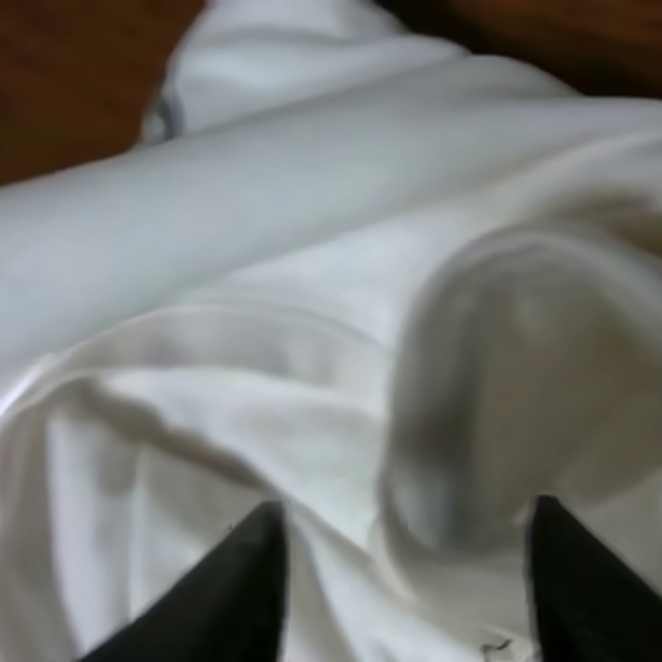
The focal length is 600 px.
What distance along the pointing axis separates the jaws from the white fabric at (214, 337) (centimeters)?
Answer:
approx. 4.8 cm
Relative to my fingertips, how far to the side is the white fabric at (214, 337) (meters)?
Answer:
left by 0.042 m
